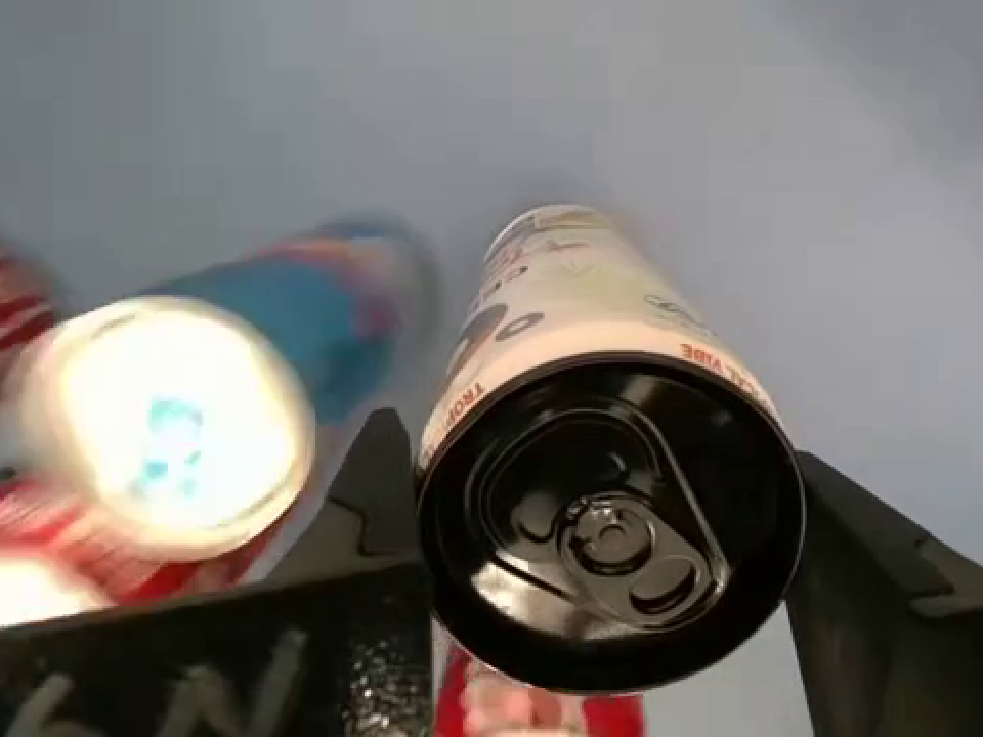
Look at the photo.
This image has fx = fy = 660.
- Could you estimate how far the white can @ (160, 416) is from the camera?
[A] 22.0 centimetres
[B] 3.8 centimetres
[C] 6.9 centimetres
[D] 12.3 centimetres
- [D]
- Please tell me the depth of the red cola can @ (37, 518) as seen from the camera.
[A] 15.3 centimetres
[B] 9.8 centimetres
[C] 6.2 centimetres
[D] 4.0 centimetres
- [A]
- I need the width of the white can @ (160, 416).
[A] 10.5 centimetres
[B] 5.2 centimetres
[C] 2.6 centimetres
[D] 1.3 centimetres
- [B]
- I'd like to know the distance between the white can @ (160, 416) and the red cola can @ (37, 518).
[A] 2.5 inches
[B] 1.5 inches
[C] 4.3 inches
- [A]
